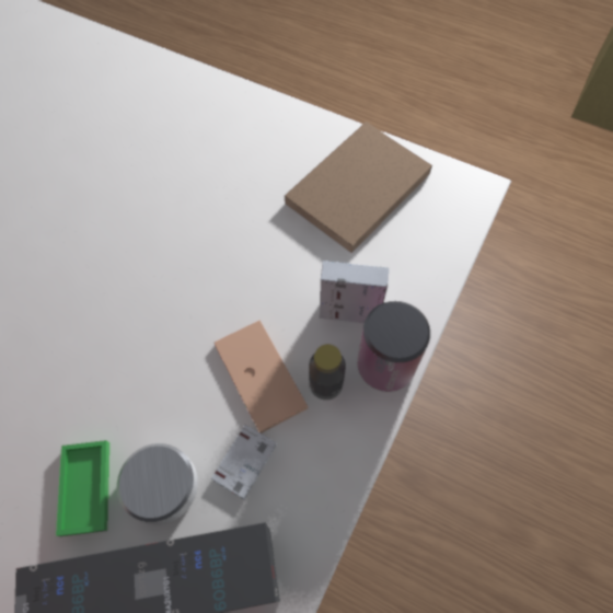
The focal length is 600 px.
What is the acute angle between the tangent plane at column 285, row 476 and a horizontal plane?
0 degrees
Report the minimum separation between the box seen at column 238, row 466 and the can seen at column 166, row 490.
0.6in
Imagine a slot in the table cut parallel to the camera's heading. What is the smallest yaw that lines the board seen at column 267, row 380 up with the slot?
27 degrees
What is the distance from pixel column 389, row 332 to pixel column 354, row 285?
2.8in
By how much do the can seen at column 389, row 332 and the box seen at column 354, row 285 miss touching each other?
0.7in
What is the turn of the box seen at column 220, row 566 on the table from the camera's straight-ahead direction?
81 degrees
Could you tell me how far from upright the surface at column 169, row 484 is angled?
90 degrees
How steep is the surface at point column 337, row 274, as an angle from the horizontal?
0 degrees
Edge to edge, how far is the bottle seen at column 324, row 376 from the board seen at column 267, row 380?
0.5in
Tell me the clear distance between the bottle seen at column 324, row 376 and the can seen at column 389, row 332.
0.8in
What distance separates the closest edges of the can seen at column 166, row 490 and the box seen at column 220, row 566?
1.0in
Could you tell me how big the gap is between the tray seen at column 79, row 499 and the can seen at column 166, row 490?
0.7in
